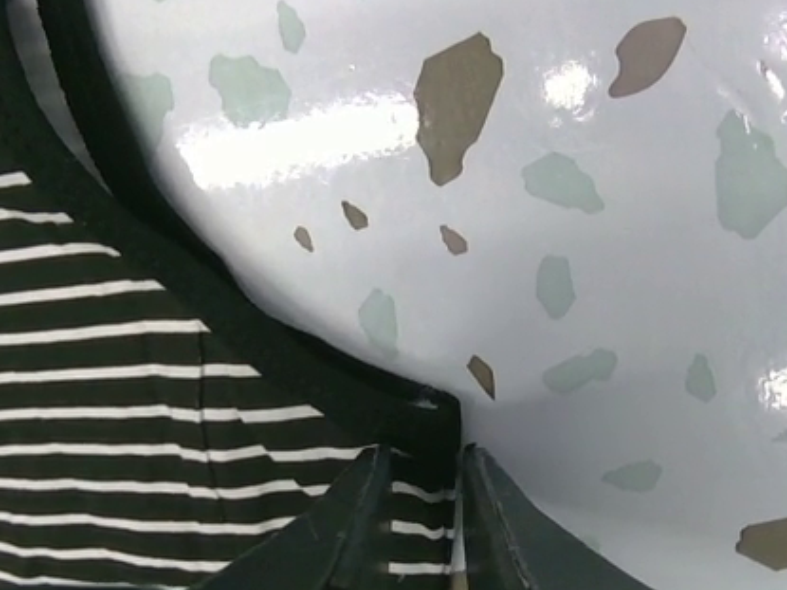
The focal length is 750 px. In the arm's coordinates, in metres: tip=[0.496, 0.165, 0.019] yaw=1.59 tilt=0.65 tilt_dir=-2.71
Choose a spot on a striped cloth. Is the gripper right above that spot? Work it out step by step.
Striped cloth: at (31, 420)
Spot straight below the gripper: (428, 462)
Offset right in the image ≈ -0.098 m
Offset up in the image ≈ -0.001 m
Image right, in the arm's axes = (cos(yaw), sin(yaw)) = (cos(1.59), sin(1.59)) = (-0.019, 1.000)
Image up, in the arm's axes = (-sin(yaw), cos(yaw)) = (-1.000, -0.019)
Move = offset right * image right + offset up * image up = -0.098 * (-0.019, 1.000) + (-0.001) * (-1.000, -0.019) = (0.003, -0.098) m
New position = tip + move = (0.496, 0.165) + (0.003, -0.098) = (0.499, 0.067) m
Length of the move = sqrt(0.003^2 + (-0.098)^2) = 0.098 m
Lined up (within 0.02 m)? 0.098 >= 0.02, so no
